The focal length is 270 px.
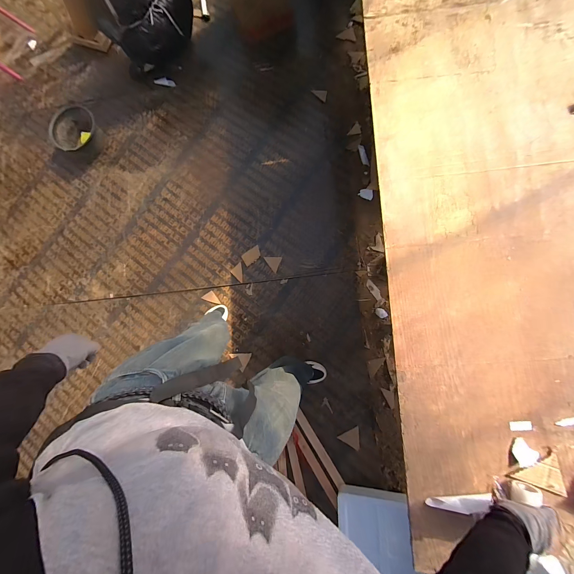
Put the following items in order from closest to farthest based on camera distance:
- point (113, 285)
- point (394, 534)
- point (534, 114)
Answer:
point (534, 114)
point (394, 534)
point (113, 285)

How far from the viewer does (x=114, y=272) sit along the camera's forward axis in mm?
1490

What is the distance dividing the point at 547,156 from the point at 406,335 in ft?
1.901

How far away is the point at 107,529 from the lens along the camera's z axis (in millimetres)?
149

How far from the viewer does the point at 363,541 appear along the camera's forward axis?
1.213 metres

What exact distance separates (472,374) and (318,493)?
1.043 meters

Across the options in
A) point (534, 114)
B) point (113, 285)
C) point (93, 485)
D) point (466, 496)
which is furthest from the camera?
point (113, 285)

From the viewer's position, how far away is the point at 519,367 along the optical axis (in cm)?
64.2

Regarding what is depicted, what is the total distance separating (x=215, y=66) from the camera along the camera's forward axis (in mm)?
1555

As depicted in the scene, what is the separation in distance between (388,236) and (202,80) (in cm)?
159.9

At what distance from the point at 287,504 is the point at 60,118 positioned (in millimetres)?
2176

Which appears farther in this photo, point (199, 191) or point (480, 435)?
point (199, 191)

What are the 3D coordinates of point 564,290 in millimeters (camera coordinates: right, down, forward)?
(660, 8, 633)

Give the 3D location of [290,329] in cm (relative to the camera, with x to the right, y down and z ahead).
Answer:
(1.6, 21.0, 133.7)

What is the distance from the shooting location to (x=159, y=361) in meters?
0.548

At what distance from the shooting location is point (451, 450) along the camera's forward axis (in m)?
0.652

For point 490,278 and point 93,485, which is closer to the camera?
point 93,485

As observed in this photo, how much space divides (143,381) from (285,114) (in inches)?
60.00

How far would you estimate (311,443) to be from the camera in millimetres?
1271

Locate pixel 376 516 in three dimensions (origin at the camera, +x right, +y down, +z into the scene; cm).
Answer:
(41.4, 106.3, 123.7)

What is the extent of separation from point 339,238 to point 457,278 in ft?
2.344

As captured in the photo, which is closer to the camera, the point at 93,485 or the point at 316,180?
the point at 93,485

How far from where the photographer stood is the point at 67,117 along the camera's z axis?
1.556 metres
